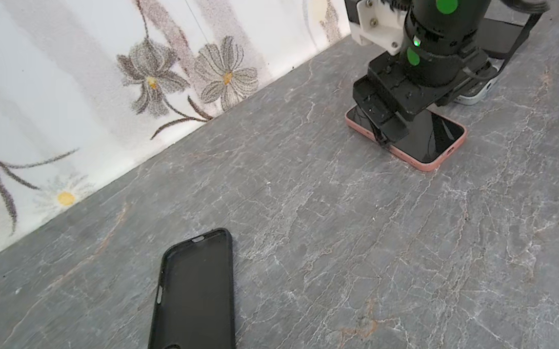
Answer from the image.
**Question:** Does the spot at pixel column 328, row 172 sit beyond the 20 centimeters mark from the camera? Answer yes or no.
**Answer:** Yes

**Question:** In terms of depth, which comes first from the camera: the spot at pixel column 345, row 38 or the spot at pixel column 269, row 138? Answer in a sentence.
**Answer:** Looking at the spot at pixel column 345, row 38 and the spot at pixel column 269, row 138, the camera sits closer to the spot at pixel column 269, row 138.

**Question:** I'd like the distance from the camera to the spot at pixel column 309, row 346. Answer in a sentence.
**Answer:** The camera sees the spot at pixel column 309, row 346 at a depth of 27.6 centimeters.

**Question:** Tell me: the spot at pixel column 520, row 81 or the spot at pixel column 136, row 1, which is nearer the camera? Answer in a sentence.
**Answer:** The spot at pixel column 520, row 81 and the spot at pixel column 136, row 1 differ in depth, and the closer of them is the spot at pixel column 520, row 81.

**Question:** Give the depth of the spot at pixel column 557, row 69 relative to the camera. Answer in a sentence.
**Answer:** From where the picture was taken, the spot at pixel column 557, row 69 is about 37.3 centimeters away.

